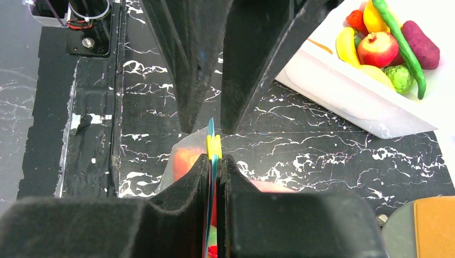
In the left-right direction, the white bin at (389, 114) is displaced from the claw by 29.4 centimetres right.
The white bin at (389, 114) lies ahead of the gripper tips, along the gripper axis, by 19.3 centimetres.
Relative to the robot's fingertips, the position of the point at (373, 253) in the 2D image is lower.
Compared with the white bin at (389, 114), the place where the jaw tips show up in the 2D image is lower.
